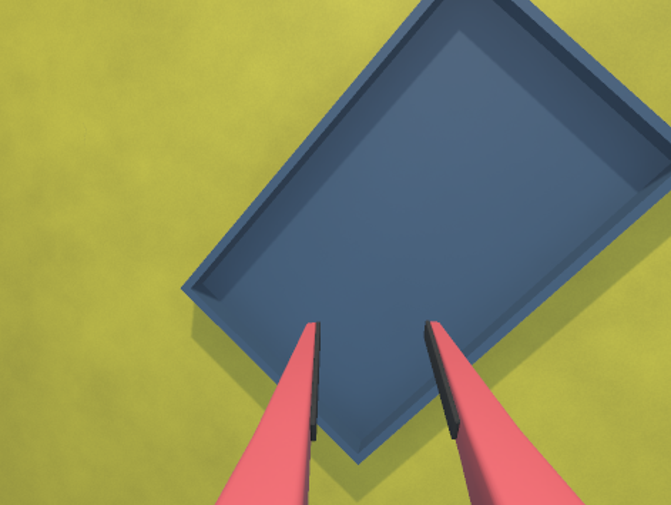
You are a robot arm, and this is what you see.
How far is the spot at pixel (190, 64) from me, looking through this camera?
Looks like 7.2 in.
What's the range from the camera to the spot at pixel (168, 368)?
It's roughly 8.1 in from the lens.
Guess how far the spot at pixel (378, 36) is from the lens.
6.5 in from the camera.
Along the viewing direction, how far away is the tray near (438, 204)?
That's 6.5 in.
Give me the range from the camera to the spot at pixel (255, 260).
The camera is 7.3 in from the spot at pixel (255, 260).
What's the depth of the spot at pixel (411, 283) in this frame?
Depth: 6.8 in.
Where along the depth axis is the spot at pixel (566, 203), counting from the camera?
I'd say 6.2 in.
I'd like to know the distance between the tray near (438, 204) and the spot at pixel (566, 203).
1.9 in or so.
